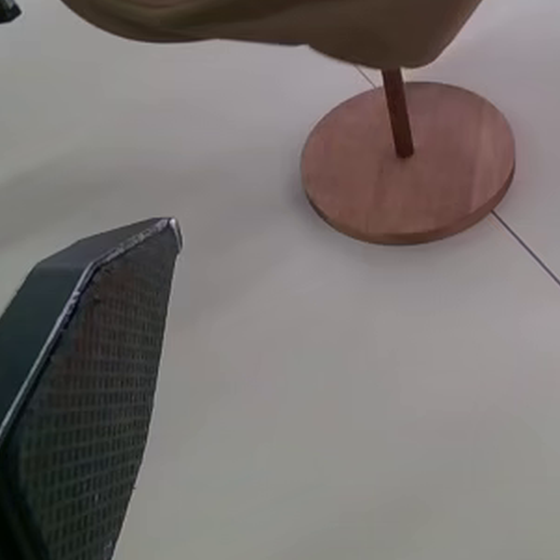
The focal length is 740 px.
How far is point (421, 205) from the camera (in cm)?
45.5
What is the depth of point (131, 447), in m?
0.085
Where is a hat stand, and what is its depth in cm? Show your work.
Pixel: (406, 173)
Edges: (310, 137), (506, 190)
Span in the image = √((506 − 310)² + (190 − 137)²) = 203 px
Physical span ≈ 13.9 cm
Distance = focal length × physical span ÷ span in the image = 740 × 13.9 ÷ 203 = 50.7 cm
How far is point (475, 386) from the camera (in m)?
0.379
